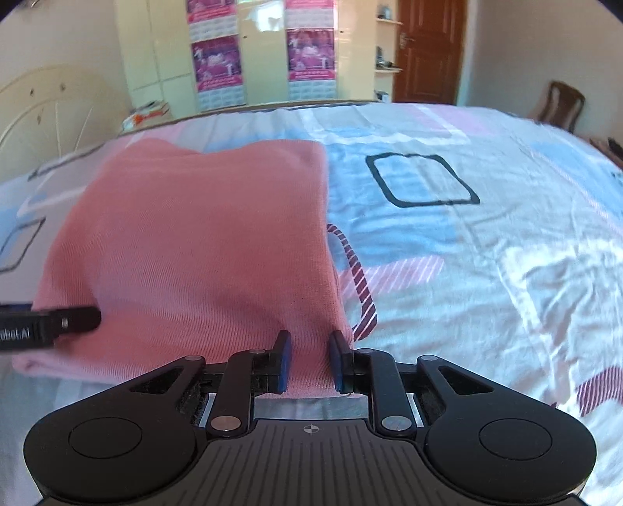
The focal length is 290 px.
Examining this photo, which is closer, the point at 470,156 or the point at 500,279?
the point at 500,279

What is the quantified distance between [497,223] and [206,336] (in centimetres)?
26.2

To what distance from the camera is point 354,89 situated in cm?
213.2

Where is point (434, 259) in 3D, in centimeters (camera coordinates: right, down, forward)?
(9.4, -0.8, 20.7)

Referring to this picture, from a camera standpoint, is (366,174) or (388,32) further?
(388,32)

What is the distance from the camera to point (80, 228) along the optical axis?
0.168m

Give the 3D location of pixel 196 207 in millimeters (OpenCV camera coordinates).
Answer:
(-81, -44, 189)

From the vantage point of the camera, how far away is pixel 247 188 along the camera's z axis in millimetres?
221

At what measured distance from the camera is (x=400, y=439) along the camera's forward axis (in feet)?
0.174

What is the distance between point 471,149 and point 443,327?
0.311 metres

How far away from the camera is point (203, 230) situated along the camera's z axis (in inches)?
6.78

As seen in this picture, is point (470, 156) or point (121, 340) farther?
point (470, 156)

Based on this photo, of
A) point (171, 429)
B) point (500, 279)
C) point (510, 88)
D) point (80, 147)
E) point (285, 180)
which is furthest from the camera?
point (510, 88)

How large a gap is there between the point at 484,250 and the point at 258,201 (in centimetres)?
18.7

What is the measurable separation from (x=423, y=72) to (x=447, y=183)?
122.19 inches

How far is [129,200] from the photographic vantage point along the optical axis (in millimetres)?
192

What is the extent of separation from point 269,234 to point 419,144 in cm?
28.5

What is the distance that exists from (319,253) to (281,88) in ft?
7.891

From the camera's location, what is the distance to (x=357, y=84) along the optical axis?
209.4cm

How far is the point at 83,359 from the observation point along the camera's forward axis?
129 mm

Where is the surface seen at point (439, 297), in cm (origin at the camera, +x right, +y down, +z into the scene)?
(8.6, 1.9, 18.3)

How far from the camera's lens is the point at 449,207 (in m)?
0.251

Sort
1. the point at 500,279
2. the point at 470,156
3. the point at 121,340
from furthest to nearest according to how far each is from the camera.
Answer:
the point at 470,156, the point at 500,279, the point at 121,340
